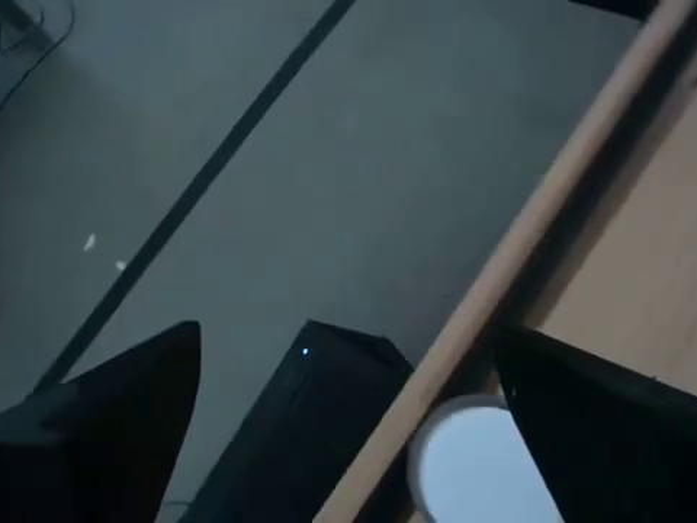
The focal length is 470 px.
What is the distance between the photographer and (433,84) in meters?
1.342

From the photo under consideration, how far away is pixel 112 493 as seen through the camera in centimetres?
6.4

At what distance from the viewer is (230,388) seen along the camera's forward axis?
1.192 m

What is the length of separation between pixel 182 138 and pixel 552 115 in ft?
3.583

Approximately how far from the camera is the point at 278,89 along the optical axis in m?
1.472

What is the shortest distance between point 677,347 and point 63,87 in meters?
2.053

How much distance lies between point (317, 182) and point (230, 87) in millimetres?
494

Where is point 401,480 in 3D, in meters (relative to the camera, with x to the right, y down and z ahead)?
(0.033, 0.136, 0.294)

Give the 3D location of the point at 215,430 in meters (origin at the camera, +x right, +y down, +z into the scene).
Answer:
(-0.338, 0.429, 1.166)

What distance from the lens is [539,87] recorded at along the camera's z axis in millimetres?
1270

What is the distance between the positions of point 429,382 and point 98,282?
136.0 cm

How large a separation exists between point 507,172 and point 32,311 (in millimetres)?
1464

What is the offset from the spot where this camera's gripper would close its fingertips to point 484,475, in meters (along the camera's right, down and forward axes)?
(0.047, 0.058, 0.065)

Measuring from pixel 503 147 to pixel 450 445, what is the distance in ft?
3.856

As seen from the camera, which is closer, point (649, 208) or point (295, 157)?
point (649, 208)

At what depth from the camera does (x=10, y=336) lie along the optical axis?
140.3 centimetres

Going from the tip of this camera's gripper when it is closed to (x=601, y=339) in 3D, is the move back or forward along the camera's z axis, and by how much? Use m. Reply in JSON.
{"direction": "forward", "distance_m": 0.161}

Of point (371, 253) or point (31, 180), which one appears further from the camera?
point (31, 180)

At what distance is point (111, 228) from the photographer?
4.745ft

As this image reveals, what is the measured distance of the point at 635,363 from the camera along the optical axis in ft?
0.864

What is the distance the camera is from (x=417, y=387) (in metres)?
0.313

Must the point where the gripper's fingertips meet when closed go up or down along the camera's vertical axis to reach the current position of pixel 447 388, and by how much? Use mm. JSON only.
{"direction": "down", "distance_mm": 62}

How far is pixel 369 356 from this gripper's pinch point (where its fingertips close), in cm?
61.5

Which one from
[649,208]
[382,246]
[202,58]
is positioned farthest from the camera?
[202,58]

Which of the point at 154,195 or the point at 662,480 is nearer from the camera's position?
the point at 662,480

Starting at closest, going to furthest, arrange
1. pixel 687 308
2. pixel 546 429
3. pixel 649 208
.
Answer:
1. pixel 546 429
2. pixel 687 308
3. pixel 649 208

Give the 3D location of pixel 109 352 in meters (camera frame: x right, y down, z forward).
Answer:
(-0.690, 0.262, 1.304)
